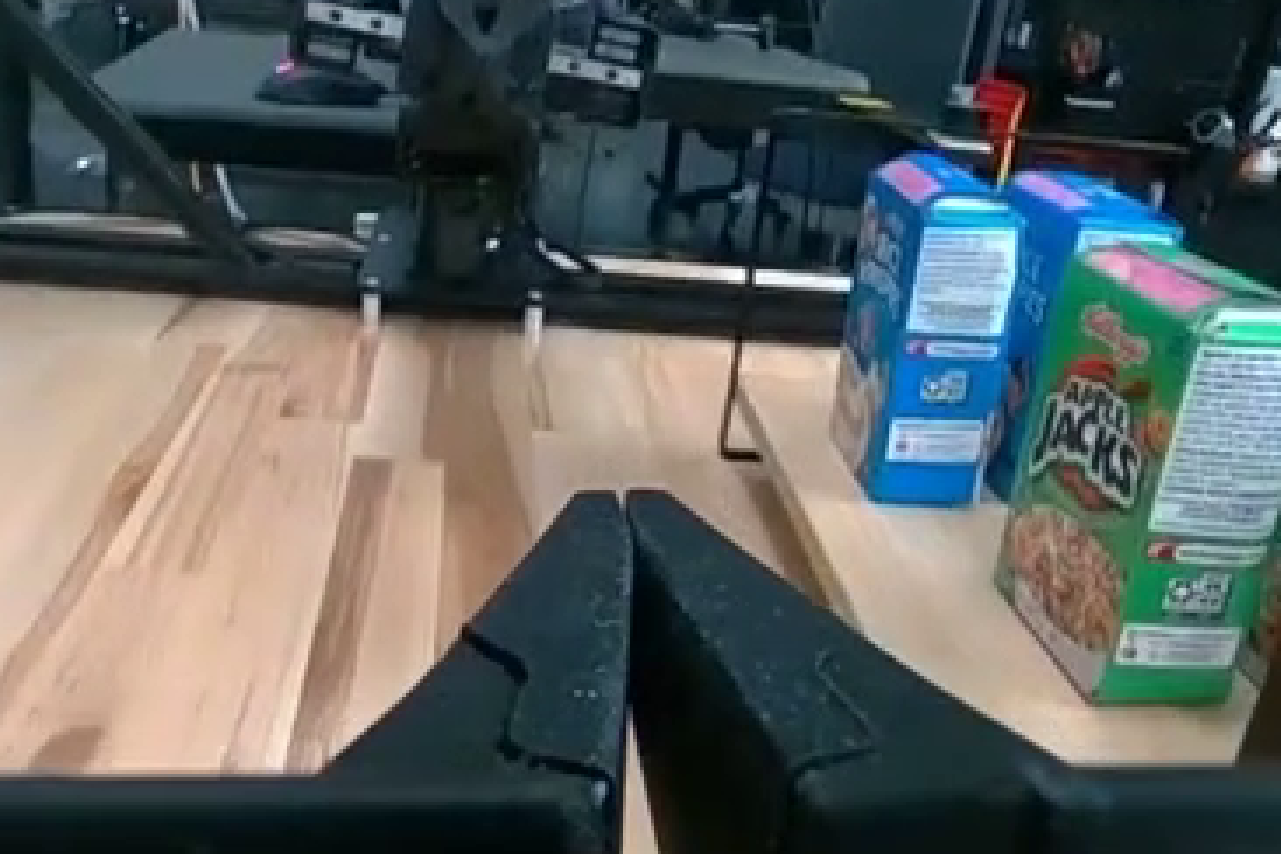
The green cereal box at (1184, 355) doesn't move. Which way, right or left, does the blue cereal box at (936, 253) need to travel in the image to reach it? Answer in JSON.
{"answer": "right"}
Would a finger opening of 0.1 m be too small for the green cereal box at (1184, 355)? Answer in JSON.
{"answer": false}
